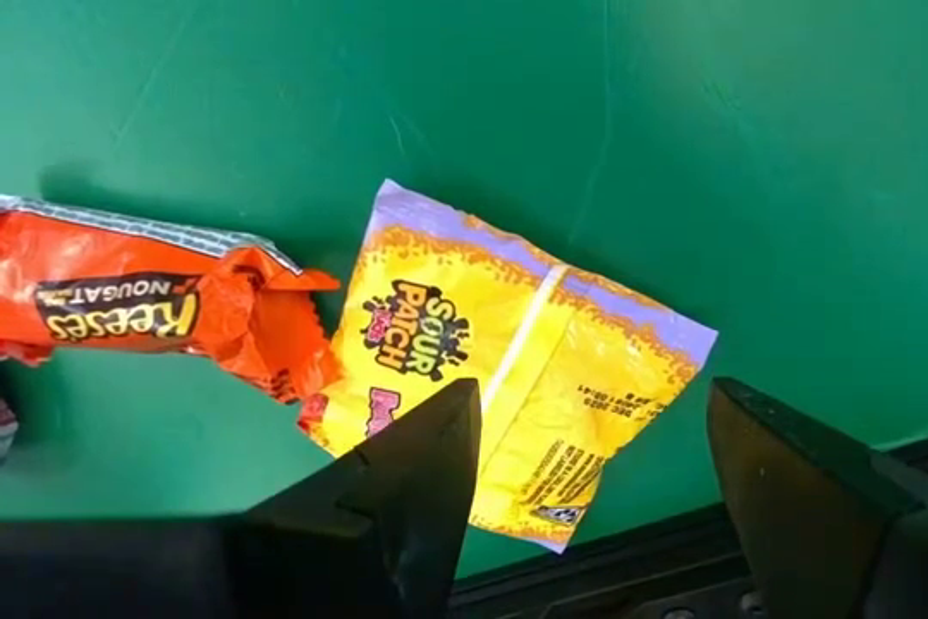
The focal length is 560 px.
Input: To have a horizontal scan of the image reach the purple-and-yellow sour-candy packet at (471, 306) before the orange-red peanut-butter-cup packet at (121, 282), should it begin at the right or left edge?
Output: right
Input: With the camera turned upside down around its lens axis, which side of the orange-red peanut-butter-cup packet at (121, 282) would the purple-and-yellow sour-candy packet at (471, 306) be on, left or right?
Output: left
